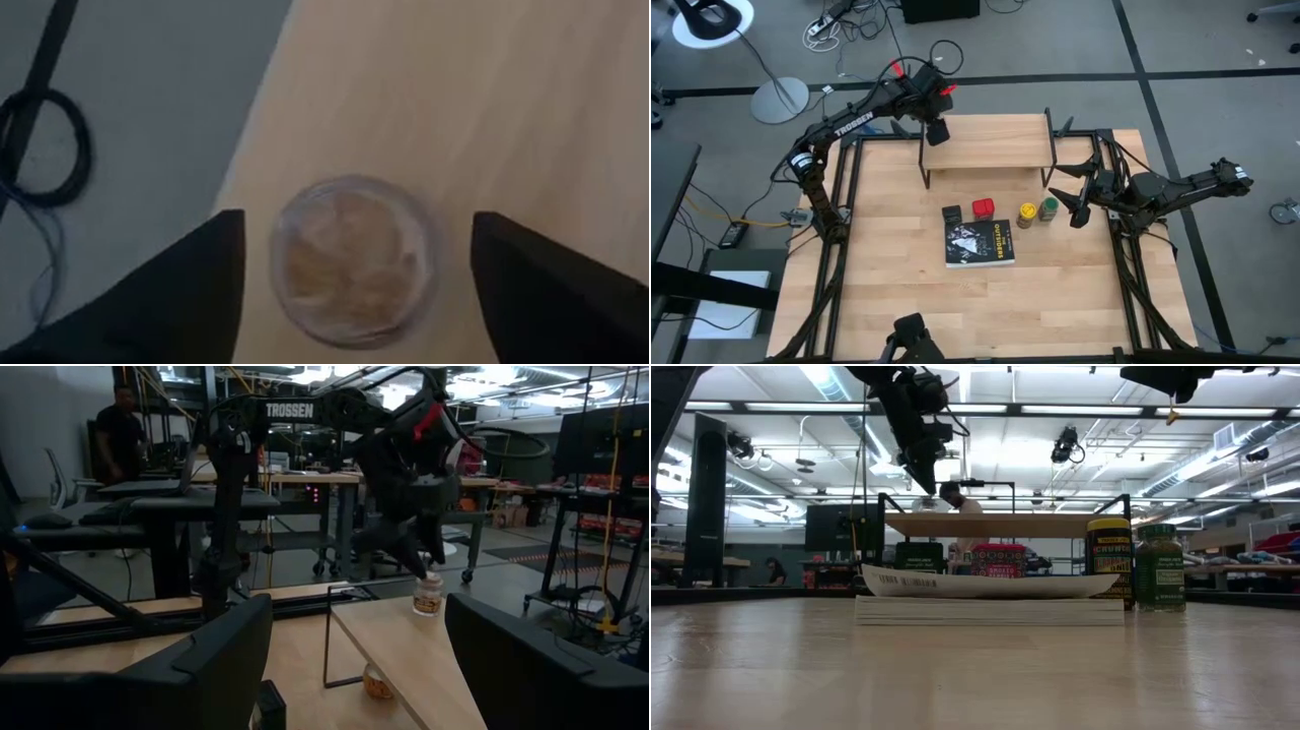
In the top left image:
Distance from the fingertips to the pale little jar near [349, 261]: 0.067 m.
